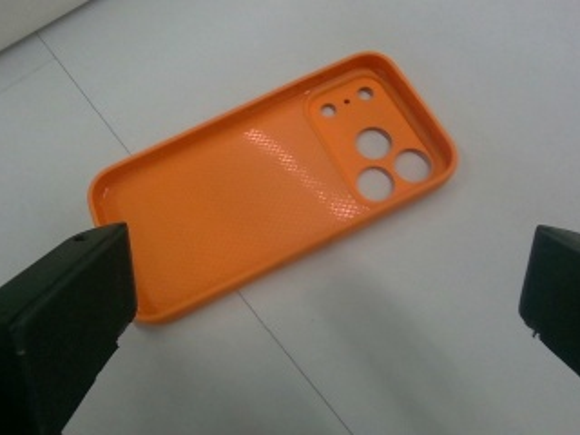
Is the spot at x=111, y=111 nearer the camera than the spot at x=347, y=292, or is it the reverse? Going with the spot at x=347, y=292.
Is the spot at x=504, y=158 nearer the camera than the spot at x=421, y=417, or is it the reverse? Going with the spot at x=421, y=417.
Is the spot at x=310, y=35 nearer the camera than the spot at x=254, y=367, or is it the reverse? Going with the spot at x=254, y=367.
What's the distance to the spot at x=490, y=57 from the camera position? Use mm. It's about 201 mm away.
